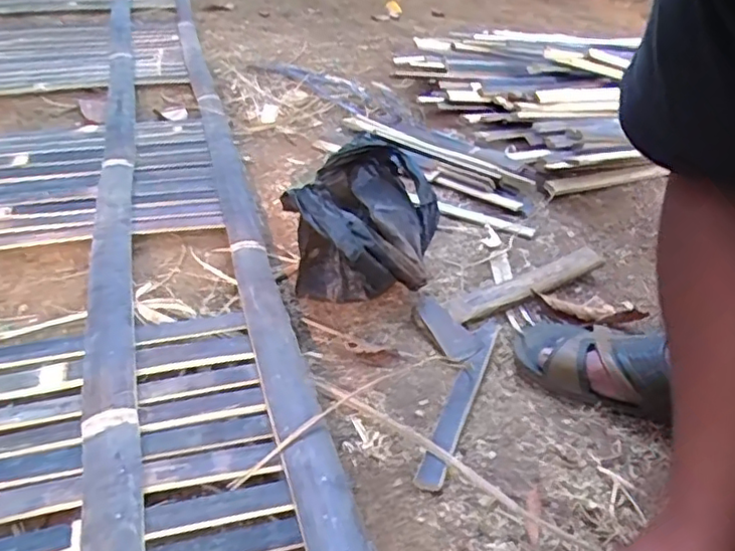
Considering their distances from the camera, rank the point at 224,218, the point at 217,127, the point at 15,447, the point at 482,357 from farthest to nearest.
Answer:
the point at 217,127 > the point at 224,218 > the point at 482,357 > the point at 15,447

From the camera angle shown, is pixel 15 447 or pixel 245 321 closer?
pixel 15 447

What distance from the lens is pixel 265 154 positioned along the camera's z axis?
3.496ft

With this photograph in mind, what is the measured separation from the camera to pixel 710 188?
355 mm

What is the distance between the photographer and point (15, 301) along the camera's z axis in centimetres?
72.4

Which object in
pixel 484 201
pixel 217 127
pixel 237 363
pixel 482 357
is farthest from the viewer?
pixel 217 127

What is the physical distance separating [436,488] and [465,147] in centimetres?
67.5

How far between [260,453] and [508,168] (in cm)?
64.8

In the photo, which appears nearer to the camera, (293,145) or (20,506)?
(20,506)

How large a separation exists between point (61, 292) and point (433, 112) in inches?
29.93

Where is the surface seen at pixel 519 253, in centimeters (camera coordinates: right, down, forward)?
(20.3, -2.9, 86.1)

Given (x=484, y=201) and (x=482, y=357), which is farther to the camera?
(x=484, y=201)

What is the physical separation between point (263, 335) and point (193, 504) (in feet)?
0.625

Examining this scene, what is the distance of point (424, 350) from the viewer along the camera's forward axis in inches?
28.00

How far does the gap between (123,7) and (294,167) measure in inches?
43.02

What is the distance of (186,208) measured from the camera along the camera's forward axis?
2.825 ft

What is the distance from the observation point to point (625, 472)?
1.904ft

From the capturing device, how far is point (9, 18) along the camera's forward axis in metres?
1.642

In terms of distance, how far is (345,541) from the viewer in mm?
451

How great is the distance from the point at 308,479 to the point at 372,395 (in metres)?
0.159

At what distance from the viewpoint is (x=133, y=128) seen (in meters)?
1.039

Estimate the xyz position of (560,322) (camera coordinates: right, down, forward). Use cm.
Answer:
(22.4, 5.4, 74.8)

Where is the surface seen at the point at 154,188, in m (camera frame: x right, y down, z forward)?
(-0.302, -0.123, 0.897)
